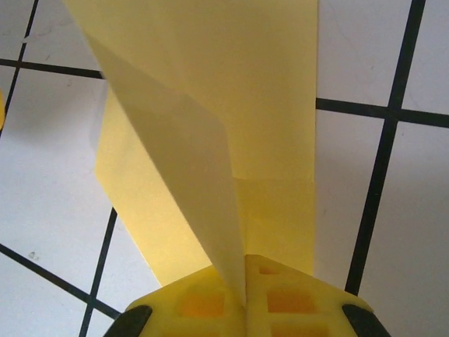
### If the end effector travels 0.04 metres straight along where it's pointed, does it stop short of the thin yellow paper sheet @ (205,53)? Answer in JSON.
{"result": true}

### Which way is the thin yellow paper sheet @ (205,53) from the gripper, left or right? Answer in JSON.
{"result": "left"}

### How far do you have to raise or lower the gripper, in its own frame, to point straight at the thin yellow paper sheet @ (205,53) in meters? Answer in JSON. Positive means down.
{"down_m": -0.056}

